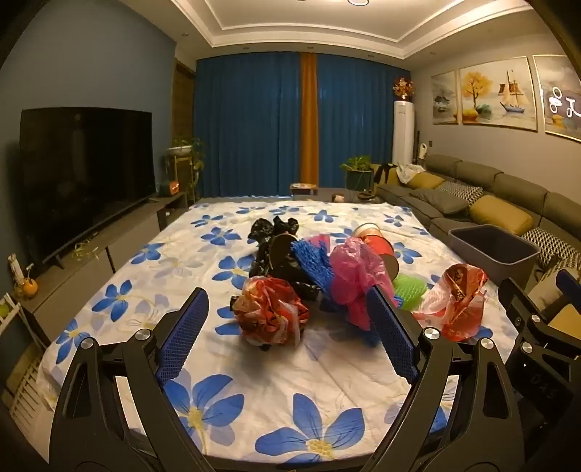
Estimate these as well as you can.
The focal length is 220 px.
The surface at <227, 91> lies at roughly 2.9 meters from the camera.
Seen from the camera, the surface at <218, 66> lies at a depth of 2.7 meters.
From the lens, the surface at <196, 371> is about 0.2 meters away.
